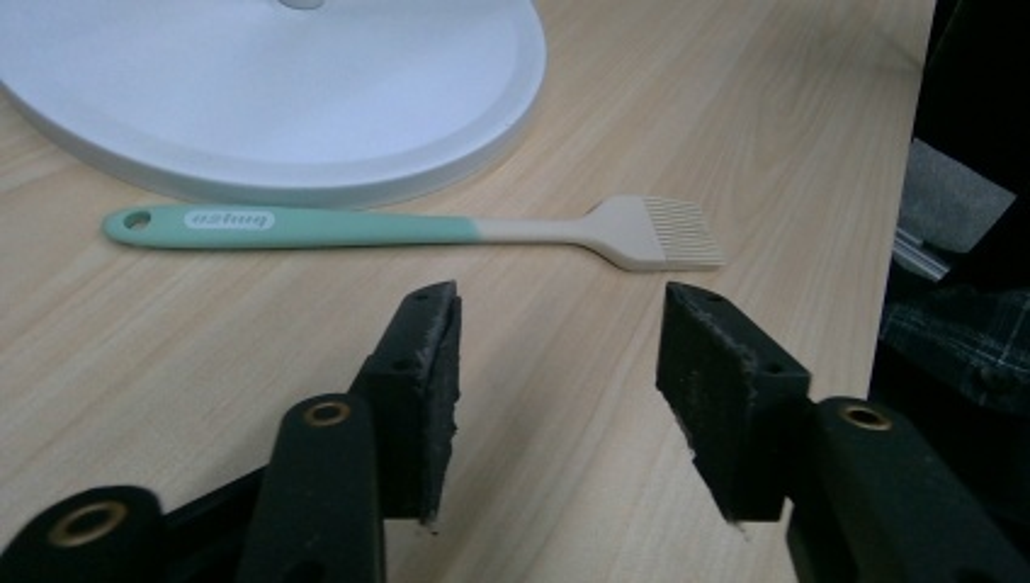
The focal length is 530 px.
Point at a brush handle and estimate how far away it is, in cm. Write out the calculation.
Location: (176, 224)
Edge pixels: (103, 225), (474, 225)
Size in the image = 474 - 103 = 371 px
Real size: about 10.8 cm
Distance = focal length * real size / size in the image = 530 * 10.8 / 371 = 15.4 cm
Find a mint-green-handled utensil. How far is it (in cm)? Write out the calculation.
Location: (644, 231)
Edge pixels: (108, 234), (708, 234)
Size in the image = 708 - 108 = 600 px
Real size: about 20.0 cm
Distance = focal length * real size / size in the image = 530 * 20.0 / 600 = 17.7 cm
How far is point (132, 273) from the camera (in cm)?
14.9
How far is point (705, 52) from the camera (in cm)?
29.2
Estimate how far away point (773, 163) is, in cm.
25.2
